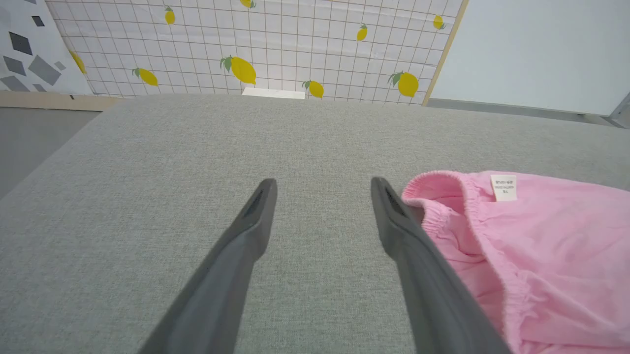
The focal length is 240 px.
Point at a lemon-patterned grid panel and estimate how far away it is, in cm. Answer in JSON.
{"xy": [275, 44], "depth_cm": 72.4}
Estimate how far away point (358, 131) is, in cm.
30.7
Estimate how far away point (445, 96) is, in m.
1.016
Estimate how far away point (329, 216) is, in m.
0.208
